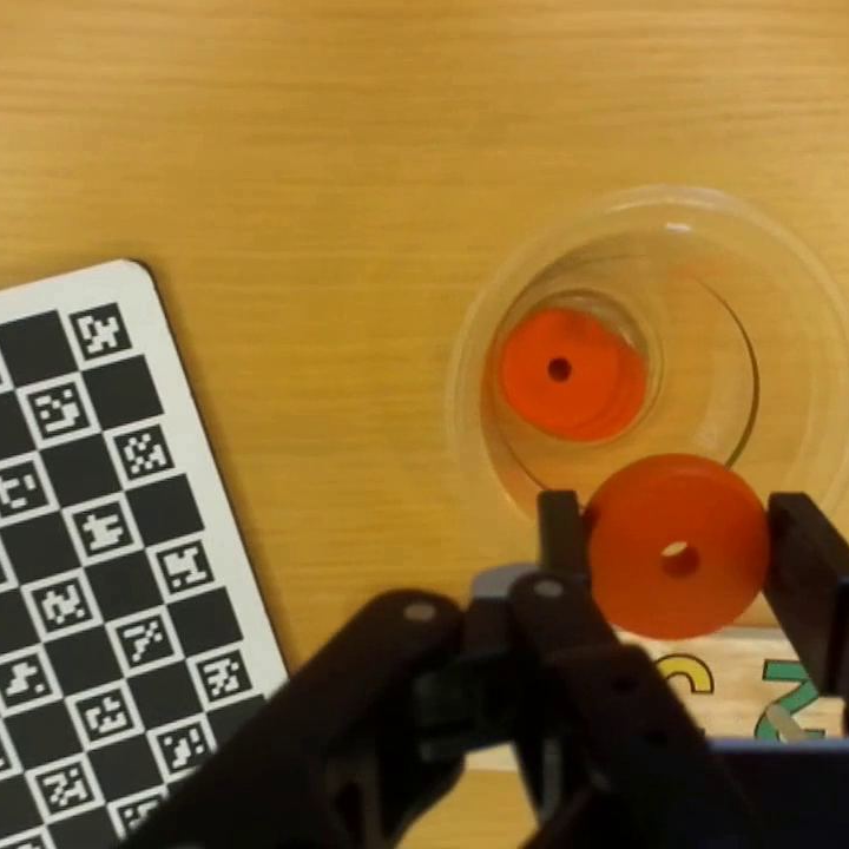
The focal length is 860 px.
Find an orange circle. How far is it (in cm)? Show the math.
Pixel: (571, 367)
Edges: (510, 335), (633, 418)
Apparent size = √((633 − 510)² + (418 − 335)²) = 148 px
True size ≈ 5.2 cm
Depth = focal length × true size ÷ apparent size = 860 × 5.2 ÷ 148 = 30.2 cm
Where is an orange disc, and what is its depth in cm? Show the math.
Pixel: (676, 520)
Edges: (670, 454), (687, 637)
Apparent size = √((687 − 670)² + (637 − 454)²) = 184 px
True size ≈ 3.4 cm
Depth = focal length × true size ÷ apparent size = 860 × 3.4 ÷ 184 = 15.9 cm
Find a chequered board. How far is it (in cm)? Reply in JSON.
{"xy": [21, 656], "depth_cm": 28.0}
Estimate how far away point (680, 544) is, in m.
0.16
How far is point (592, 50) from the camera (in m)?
0.28
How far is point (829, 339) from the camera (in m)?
0.30
